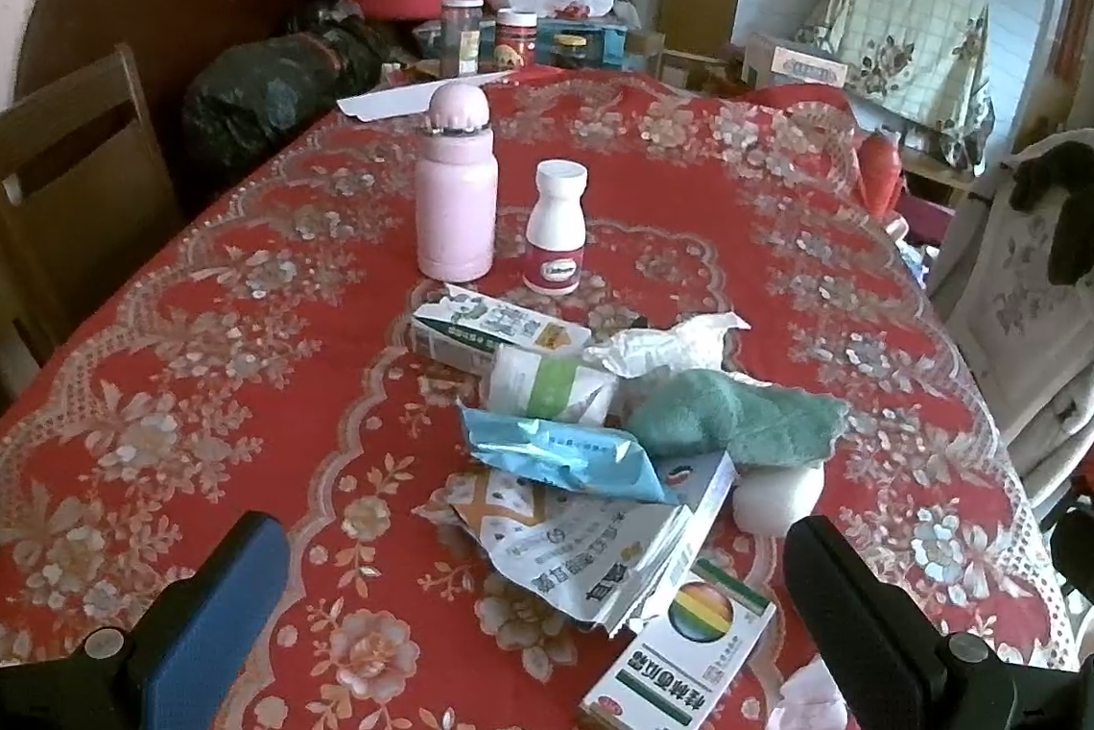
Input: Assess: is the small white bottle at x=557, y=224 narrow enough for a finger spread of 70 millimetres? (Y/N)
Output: Y.
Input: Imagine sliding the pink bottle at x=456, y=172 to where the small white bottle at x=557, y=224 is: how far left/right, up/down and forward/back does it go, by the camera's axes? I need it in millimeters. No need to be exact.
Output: Right 78 millimetres, down 37 millimetres, forward 23 millimetres.
